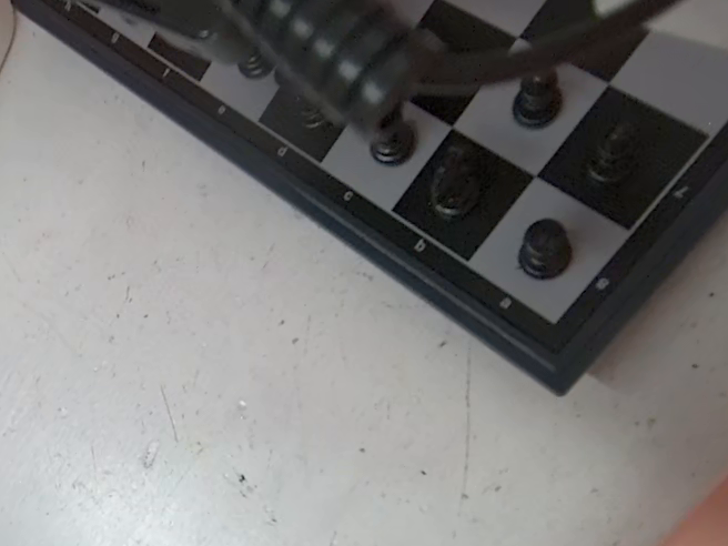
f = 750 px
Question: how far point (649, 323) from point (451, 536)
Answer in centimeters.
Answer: 7.9 centimetres

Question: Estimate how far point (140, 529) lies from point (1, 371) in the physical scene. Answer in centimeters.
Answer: 9.3 centimetres

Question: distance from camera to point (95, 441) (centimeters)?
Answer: 27.9 centimetres

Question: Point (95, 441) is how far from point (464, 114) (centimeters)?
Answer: 16.6 centimetres

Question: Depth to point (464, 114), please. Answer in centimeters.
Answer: 25.6 centimetres

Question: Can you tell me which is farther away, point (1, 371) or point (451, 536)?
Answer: Point (1, 371)

